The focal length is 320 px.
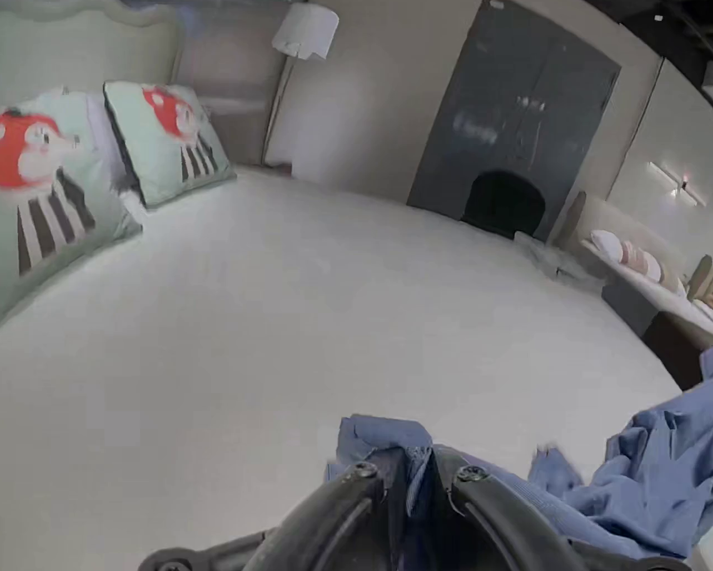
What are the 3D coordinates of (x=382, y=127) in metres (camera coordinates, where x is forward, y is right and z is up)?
(2.484, 0.162, 1.342)

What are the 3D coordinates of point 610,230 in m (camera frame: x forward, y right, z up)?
(2.340, 2.387, 0.614)

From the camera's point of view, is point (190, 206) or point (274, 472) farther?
point (190, 206)

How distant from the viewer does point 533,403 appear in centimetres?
38.7

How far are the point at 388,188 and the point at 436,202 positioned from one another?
0.454 m

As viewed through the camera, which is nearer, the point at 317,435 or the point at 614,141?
the point at 317,435

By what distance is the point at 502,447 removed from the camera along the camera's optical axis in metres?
0.311

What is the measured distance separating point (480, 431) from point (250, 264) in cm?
46.4

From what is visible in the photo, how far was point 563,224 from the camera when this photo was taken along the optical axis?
8.672ft

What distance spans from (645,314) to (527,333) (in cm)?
169.7

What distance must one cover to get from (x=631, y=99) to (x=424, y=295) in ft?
10.993

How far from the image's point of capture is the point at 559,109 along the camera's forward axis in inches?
85.70

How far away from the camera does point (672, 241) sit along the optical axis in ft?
7.884

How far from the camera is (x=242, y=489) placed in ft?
0.759

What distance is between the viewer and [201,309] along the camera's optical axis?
0.429 meters

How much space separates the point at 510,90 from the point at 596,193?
53.01 inches

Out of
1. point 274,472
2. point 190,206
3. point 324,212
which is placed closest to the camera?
point 274,472

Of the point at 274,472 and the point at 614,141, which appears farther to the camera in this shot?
the point at 614,141

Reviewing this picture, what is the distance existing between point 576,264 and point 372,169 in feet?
6.468

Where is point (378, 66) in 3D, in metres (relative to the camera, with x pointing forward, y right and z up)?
(2.245, 0.081, 1.815)

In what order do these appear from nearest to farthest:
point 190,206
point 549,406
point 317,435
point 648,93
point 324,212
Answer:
point 317,435, point 549,406, point 190,206, point 324,212, point 648,93

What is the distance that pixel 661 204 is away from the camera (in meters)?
2.274

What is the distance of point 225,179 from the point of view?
0.985 meters
